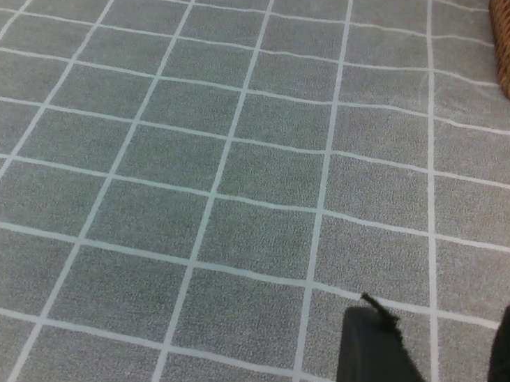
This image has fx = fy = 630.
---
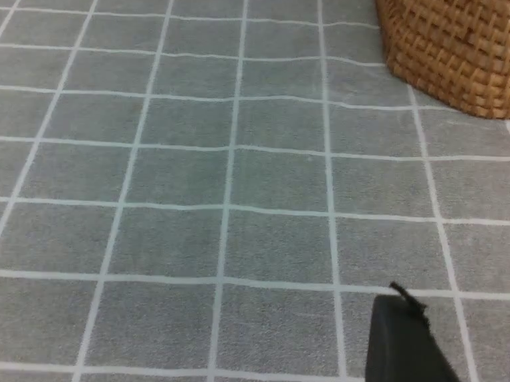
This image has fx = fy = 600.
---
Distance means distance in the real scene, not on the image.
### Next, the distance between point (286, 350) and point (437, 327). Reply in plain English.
It comes to 6.1 cm.

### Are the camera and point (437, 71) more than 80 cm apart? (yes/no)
No.

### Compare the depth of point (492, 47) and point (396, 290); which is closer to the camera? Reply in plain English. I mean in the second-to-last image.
It looks like point (396, 290) is nearer.

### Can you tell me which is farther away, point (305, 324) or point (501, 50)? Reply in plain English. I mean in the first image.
It's point (501, 50).

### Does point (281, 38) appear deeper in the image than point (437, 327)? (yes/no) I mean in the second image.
Yes.

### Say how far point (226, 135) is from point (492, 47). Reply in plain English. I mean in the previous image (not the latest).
approx 17.9 cm

